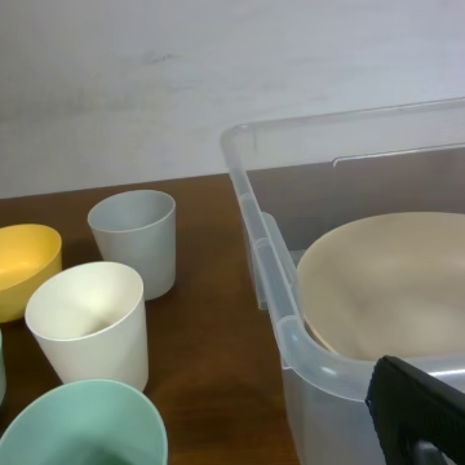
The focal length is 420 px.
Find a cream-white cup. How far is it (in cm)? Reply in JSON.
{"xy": [85, 308], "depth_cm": 31.0}
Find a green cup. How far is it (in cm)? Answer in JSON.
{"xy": [91, 424], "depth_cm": 21.5}
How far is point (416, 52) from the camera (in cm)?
53.7
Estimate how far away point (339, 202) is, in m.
0.374
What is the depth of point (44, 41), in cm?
53.9
